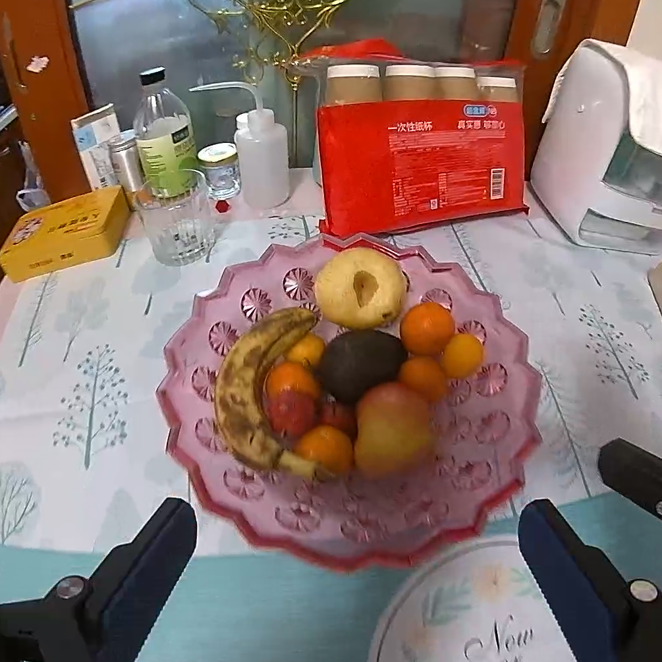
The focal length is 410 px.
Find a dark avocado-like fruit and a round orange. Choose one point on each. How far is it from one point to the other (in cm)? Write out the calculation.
Dark avocado-like fruit: pixel (360, 361), depth ≈ 30.0 cm
Round orange: pixel (426, 329), depth ≈ 31.2 cm
Gap across the image ≈ 5.9 cm
Depth gap = 31.2 - 30.0 = 1.2 cm
Distance = √(gap across the image² + depth gap²) = √(5.9² + 1.2²) = 6.0 cm
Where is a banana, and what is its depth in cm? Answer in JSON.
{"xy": [243, 423], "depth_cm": 26.2}
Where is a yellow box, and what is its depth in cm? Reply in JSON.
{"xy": [75, 230], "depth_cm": 38.3}
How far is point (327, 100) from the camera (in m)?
0.33
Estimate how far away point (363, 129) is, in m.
0.35
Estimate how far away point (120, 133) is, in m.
0.40
